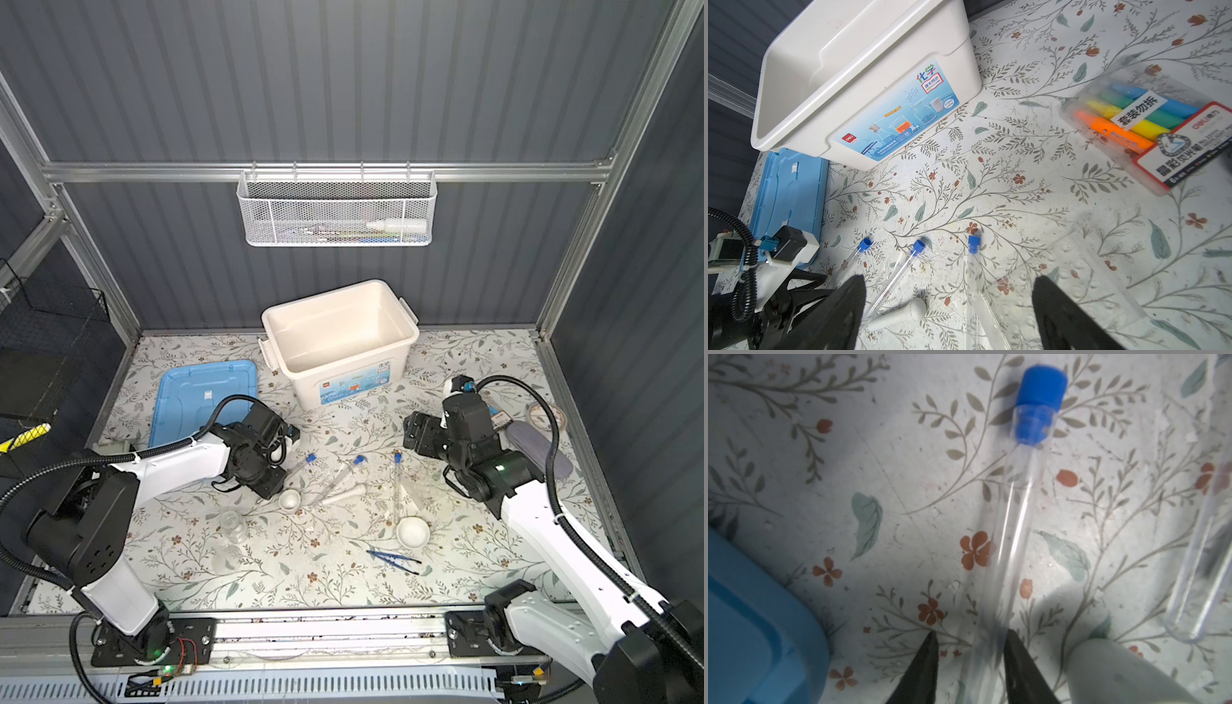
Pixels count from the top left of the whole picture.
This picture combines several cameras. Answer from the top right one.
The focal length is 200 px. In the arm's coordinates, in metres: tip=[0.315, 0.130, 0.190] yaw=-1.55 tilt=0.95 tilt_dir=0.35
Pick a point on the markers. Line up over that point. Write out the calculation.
Markers: at (1136, 123)
Where the gripper would land: (1006, 273)
Gap right in the picture ≈ 0.161 m
Gap up in the picture ≈ 0.143 m
Picture right, in the arm's axes = (cos(yaw), sin(yaw)) = (cos(-1.55), sin(-1.55)) = (0.021, -1.000)
Picture up, in the arm's axes = (-sin(yaw), cos(yaw)) = (1.000, 0.021)
Move = gap right × picture right + gap up × picture up = 0.161 × (0.021, -1.000) + 0.143 × (1.000, 0.021) = (0.146, -0.158) m
Target = tip + move = (0.315, 0.130) + (0.146, -0.158) = (0.461, -0.028) m
Length of the move = √(0.146² + (-0.158)²) = 0.215 m
Lined up already (within 0.02 m)? 0.215 ≥ 0.02, so no
